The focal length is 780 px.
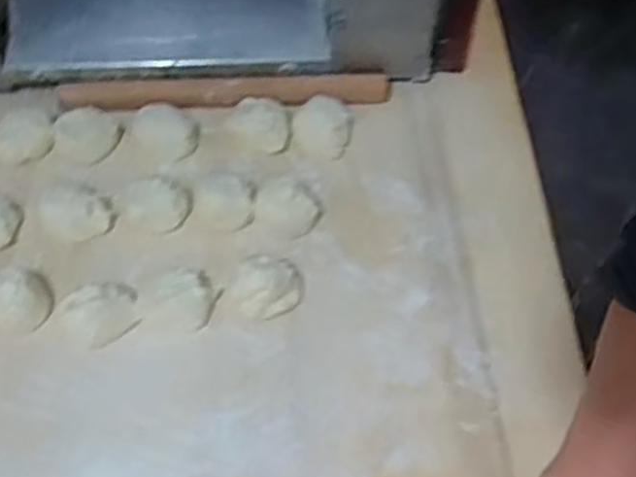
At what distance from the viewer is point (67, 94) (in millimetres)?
729

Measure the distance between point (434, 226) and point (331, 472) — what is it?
22.0cm

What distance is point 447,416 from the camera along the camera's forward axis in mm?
566

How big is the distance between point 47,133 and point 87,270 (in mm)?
139

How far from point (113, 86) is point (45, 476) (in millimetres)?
345

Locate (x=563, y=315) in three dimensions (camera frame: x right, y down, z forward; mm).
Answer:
(192, 60, 607)

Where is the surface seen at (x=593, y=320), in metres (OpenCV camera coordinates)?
(0.554, 0.163, 1.558)

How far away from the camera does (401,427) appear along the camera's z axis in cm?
56.4

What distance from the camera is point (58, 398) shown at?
22.37 inches

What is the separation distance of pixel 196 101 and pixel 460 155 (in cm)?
24.8

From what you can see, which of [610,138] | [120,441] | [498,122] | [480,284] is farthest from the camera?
[610,138]

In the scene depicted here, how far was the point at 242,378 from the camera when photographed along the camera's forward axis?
0.581 metres

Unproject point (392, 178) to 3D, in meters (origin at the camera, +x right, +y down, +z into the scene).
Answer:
(0.066, -0.053, 0.681)

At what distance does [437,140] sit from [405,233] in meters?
0.106

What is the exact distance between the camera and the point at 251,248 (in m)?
0.648

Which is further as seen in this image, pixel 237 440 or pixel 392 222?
pixel 392 222

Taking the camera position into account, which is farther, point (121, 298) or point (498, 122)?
point (498, 122)

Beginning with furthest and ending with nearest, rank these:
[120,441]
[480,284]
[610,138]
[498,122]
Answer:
[610,138], [498,122], [480,284], [120,441]

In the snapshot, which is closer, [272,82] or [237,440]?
[237,440]

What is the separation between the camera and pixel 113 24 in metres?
0.738

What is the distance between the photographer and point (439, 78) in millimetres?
747

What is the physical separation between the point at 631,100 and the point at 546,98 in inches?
7.51

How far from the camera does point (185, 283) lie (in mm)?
595
